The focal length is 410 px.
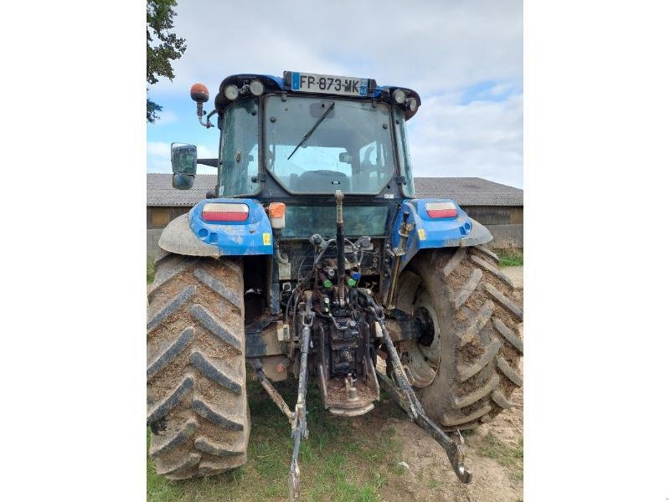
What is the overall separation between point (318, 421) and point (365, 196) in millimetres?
1661

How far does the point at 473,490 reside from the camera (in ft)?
7.59

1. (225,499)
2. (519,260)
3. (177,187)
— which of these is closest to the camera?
(225,499)

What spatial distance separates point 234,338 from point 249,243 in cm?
50

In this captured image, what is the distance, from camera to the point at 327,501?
221 centimetres

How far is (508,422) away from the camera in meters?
3.04

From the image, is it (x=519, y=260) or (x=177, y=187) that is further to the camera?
(x=519, y=260)

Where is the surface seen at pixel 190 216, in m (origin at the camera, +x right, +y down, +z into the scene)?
(-0.81, -0.19, 2.27)

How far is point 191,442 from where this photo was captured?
1.98 metres

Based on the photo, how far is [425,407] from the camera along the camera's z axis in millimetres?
2670

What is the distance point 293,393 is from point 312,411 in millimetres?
348

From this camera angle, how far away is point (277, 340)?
2.59 metres

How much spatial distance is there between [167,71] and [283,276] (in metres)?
5.16

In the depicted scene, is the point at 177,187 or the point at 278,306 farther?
the point at 177,187

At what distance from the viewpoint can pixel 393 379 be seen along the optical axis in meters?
2.74

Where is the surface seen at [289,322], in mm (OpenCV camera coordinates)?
(-293, 460, 2613)

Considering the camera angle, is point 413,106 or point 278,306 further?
point 413,106

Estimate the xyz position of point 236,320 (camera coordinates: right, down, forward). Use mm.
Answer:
(-506, 355, 2094)

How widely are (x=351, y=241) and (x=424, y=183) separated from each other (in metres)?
15.3

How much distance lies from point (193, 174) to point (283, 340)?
140cm

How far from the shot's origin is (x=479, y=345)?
7.83 ft

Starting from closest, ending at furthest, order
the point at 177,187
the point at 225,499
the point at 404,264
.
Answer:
1. the point at 225,499
2. the point at 404,264
3. the point at 177,187

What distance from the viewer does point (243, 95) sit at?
2773 millimetres
